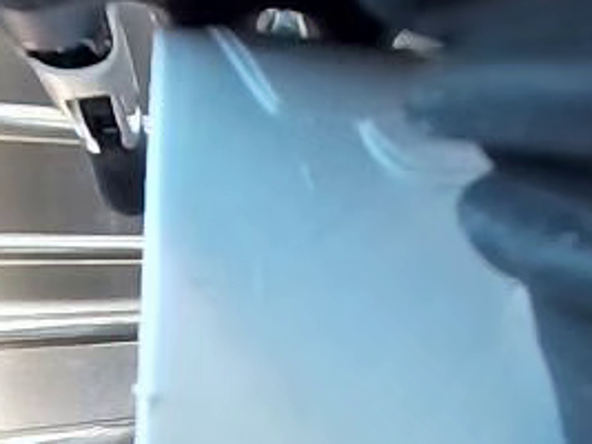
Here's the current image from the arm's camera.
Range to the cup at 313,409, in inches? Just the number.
2.7

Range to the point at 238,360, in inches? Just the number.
2.8

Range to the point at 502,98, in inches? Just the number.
2.3

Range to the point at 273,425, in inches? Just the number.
2.7

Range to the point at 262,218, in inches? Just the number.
2.9

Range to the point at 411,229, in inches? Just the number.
2.8

